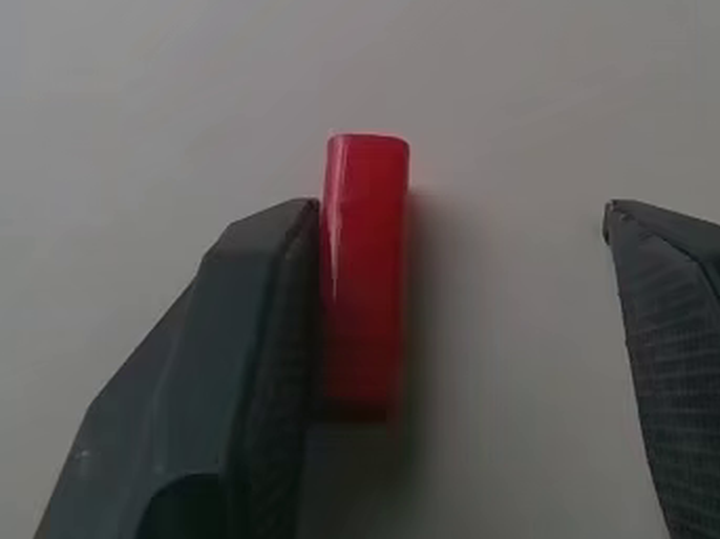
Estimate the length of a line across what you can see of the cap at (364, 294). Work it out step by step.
Physical size: about 3.4 cm
Opposite edges: (364, 135), (364, 420)
Size in pixels = 420 - 135 = 285 px
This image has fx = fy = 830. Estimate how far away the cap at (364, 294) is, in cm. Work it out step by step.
Depth = focal length * physical size / size in pixels = 830 * 3.4 / 285 = 9.9 cm
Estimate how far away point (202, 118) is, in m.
0.112
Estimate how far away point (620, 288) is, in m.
0.097
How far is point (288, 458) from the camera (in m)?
0.077
